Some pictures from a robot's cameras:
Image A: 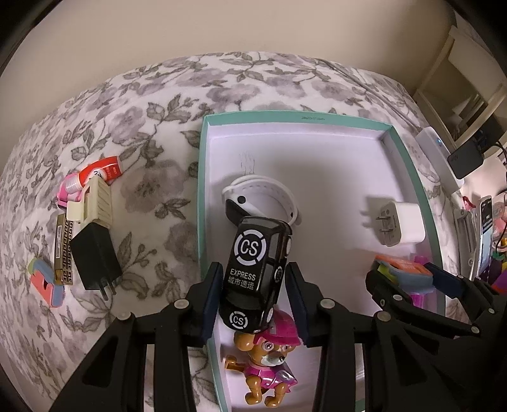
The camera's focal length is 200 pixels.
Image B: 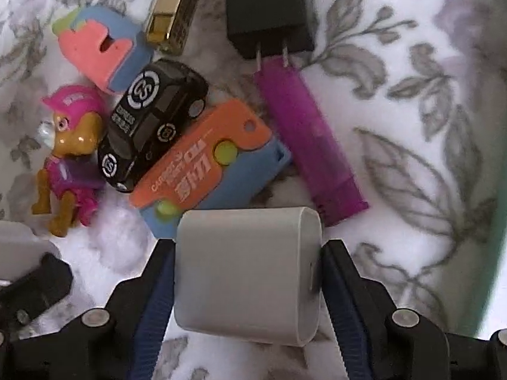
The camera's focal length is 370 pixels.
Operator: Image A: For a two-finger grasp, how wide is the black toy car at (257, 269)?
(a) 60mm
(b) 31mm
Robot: (b) 31mm
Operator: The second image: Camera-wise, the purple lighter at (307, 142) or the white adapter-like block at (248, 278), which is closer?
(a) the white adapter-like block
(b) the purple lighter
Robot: (a) the white adapter-like block
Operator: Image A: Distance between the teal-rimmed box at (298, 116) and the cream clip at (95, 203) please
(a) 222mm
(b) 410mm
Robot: (a) 222mm
